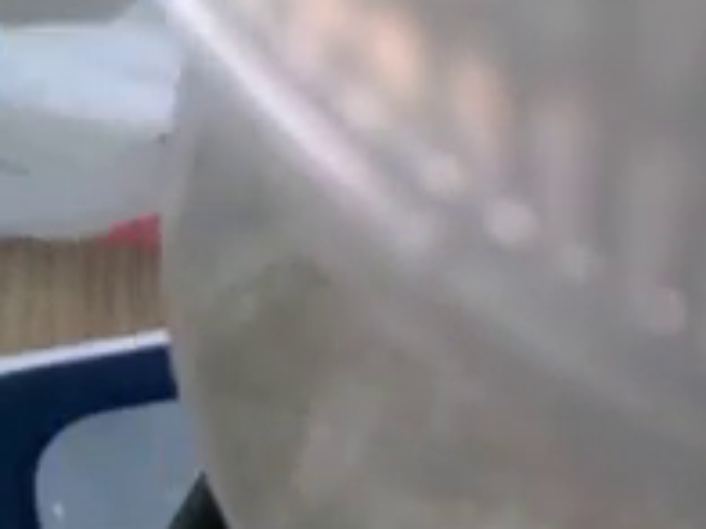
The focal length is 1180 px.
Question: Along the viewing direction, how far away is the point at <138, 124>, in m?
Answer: around 0.243 metres

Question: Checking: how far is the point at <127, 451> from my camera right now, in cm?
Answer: around 23.3 centimetres

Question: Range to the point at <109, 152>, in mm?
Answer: around 251 millimetres

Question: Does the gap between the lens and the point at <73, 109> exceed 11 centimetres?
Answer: yep

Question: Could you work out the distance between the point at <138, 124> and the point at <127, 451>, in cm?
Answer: around 6.3 centimetres

